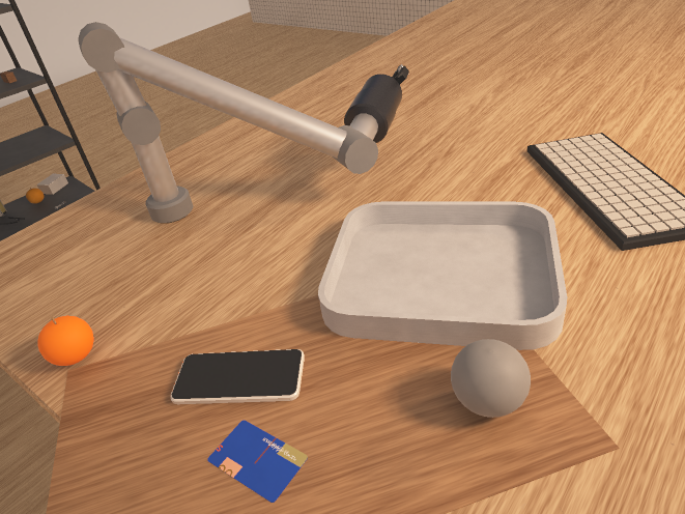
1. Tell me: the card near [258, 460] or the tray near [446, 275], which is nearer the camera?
the card
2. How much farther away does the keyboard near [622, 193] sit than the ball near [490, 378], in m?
about 0.290 m
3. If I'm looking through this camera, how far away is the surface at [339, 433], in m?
about 0.510 m
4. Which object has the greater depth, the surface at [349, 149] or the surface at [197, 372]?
the surface at [349, 149]
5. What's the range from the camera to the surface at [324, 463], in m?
about 0.486 m
